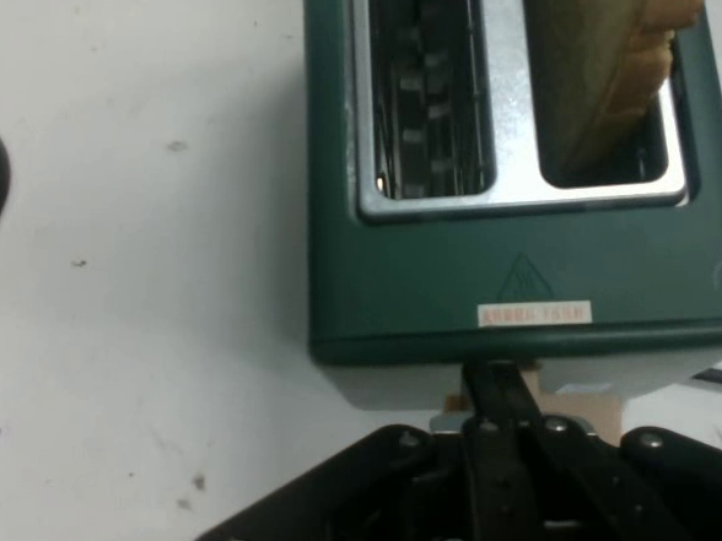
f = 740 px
> Let me know the depth of the point at (x=84, y=228).
Its depth is about 400 millimeters.
> Determine whether the point at (x=641, y=16) is positioned farther from the camera than the point at (x=553, y=80).
nope
> Between the point at (x=236, y=471) and the point at (x=19, y=69), which is further from where the shot was taken?
The point at (x=19, y=69) is the more distant one.
> distance from camera to the point at (x=323, y=128)?
Somewhere near 225 millimeters.
> Find the depth of the point at (x=36, y=439).
It's roughly 369 millimeters from the lens.
> How far do you reckon the point at (x=84, y=228) is from the point at (x=323, y=128)?
Somewhere around 222 millimeters.
